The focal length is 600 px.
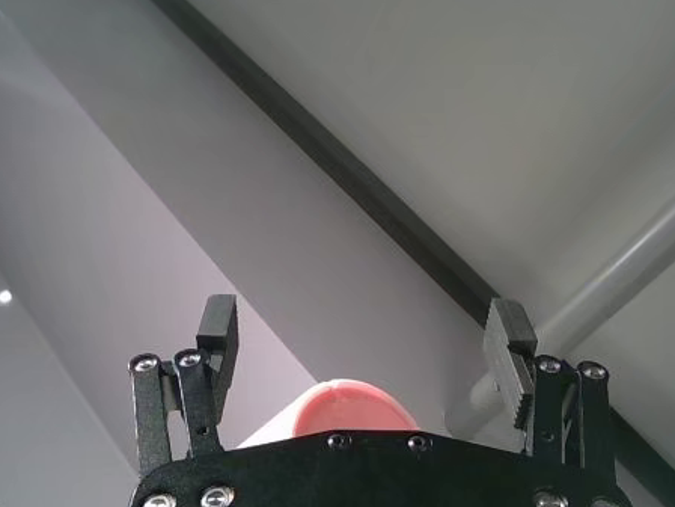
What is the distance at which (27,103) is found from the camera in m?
1.016

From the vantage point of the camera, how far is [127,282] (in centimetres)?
95.2

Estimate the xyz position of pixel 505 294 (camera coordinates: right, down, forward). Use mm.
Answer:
(269, 66, 961)

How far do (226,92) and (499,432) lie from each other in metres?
0.780

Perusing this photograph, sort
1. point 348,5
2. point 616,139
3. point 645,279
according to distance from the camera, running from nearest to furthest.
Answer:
point 645,279 → point 616,139 → point 348,5

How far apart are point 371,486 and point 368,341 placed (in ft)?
2.417

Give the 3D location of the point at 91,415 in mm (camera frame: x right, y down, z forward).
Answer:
(-472, 310, 1129)

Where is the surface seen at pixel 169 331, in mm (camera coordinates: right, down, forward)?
(-256, 118, 899)

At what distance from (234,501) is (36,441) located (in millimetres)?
1128

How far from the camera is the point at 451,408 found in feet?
2.664

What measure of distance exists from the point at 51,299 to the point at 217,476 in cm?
116.2

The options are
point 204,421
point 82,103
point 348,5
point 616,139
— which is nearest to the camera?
point 204,421

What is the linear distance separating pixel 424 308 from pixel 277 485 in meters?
0.872

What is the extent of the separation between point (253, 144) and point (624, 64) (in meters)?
0.600

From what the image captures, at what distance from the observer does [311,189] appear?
1.050 m

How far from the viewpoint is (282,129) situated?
1.153 meters

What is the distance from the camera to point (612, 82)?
0.782m

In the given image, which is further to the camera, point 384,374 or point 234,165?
point 234,165

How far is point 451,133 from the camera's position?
933 millimetres

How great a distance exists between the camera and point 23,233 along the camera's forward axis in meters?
1.152

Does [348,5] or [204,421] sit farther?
[348,5]

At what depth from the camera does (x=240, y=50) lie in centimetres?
118.1

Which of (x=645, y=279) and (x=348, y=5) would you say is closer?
(x=645, y=279)
